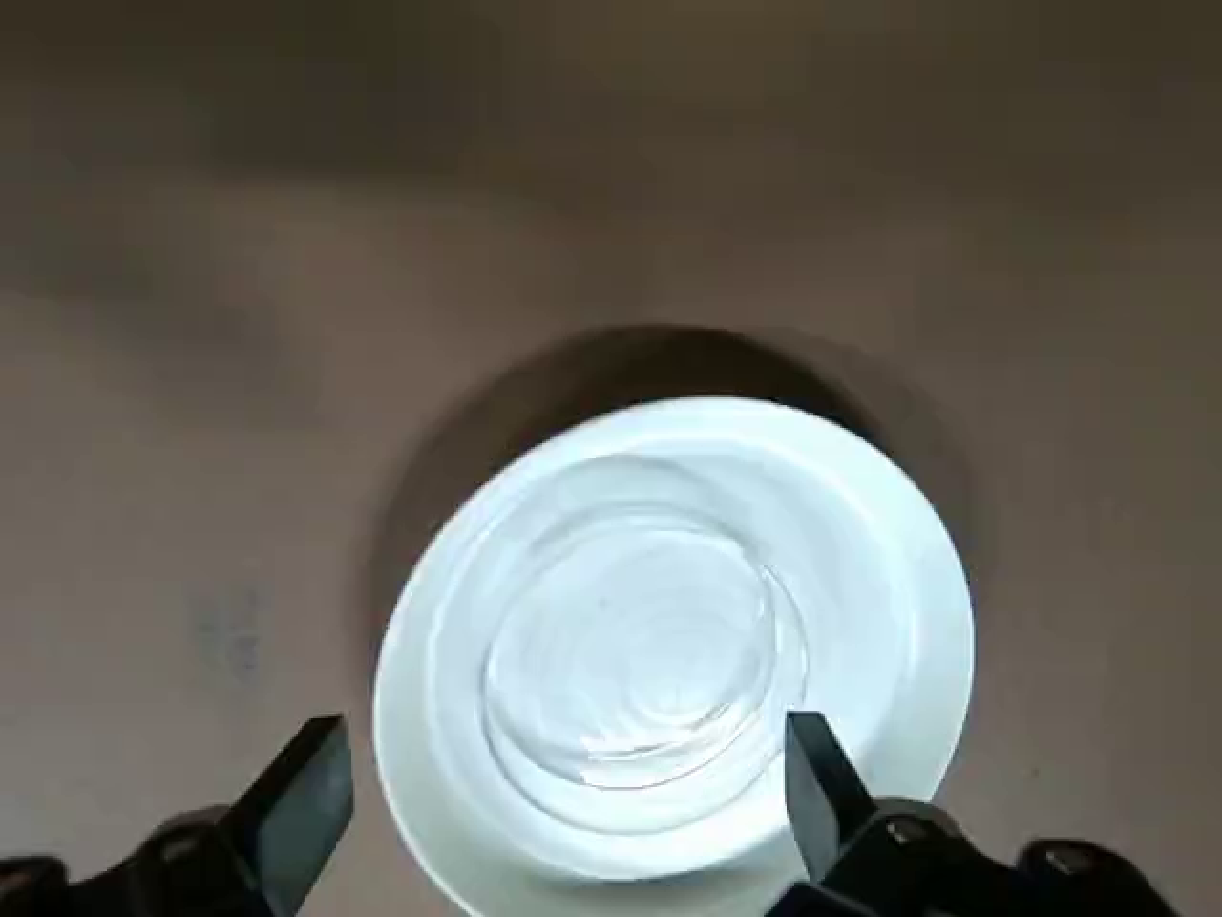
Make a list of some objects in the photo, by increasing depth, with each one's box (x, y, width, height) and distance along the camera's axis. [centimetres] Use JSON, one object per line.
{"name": "clear glass bowl", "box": [468, 457, 338, 376], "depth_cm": 23.2}
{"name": "white plate", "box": [374, 397, 598, 518], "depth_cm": 23.8}

